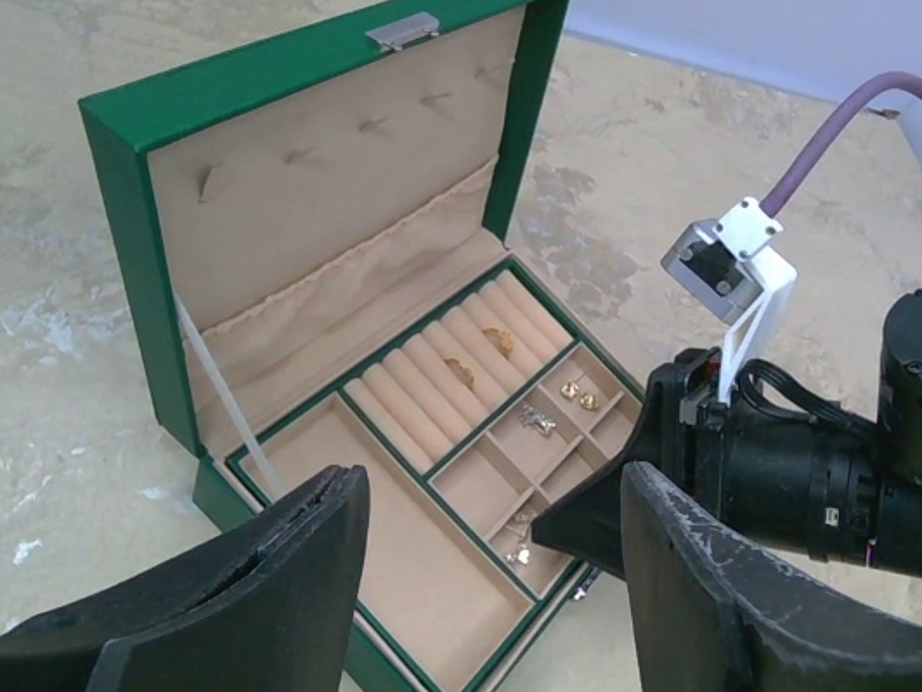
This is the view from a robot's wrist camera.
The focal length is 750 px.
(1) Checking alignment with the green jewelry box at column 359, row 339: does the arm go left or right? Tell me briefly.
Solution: left
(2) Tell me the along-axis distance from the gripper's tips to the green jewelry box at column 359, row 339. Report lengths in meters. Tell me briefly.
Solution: Looks like 0.194 meters.
